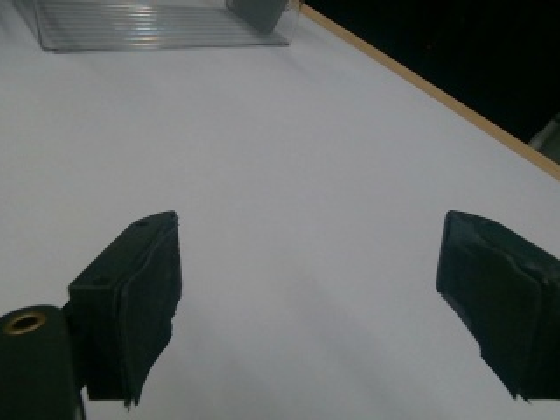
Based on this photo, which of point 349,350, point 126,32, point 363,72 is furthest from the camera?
point 363,72

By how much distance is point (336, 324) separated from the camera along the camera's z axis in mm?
188

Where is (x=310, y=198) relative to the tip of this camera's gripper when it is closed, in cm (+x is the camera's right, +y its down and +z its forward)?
(1.3, -1.4, 13.8)

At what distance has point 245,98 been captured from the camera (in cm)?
31.9

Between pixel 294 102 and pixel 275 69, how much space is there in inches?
2.38

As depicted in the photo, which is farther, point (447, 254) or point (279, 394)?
point (279, 394)

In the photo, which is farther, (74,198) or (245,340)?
(74,198)

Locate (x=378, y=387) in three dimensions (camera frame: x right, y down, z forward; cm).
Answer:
(4.4, 8.0, 17.0)

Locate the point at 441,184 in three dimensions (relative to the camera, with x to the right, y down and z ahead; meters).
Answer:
(0.130, -0.020, 0.305)

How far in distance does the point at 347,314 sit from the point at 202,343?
75mm

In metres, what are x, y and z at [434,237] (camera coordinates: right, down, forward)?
(0.104, 0.018, 0.256)

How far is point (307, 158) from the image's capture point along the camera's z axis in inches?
11.07

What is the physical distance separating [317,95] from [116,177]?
0.211m

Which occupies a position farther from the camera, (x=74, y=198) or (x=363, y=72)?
(x=363, y=72)

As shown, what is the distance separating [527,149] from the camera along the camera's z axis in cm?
46.0

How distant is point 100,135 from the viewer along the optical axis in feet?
0.781

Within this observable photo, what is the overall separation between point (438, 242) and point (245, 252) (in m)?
0.133

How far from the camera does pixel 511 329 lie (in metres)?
0.074

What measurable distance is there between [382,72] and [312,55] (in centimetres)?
8.8

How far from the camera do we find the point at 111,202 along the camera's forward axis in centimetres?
20.3

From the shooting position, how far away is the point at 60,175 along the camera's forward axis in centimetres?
20.7

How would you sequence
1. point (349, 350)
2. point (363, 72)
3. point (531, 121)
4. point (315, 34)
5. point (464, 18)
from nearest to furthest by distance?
point (349, 350)
point (363, 72)
point (315, 34)
point (464, 18)
point (531, 121)

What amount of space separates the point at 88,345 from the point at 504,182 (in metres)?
0.361

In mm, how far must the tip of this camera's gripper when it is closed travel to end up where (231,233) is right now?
105

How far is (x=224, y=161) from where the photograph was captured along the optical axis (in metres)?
0.253

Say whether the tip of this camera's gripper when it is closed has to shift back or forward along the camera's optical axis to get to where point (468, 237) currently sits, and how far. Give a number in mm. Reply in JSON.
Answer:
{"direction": "back", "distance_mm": 26}

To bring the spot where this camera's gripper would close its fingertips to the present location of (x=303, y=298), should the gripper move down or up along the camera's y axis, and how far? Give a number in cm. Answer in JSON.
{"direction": "down", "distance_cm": 3.8}
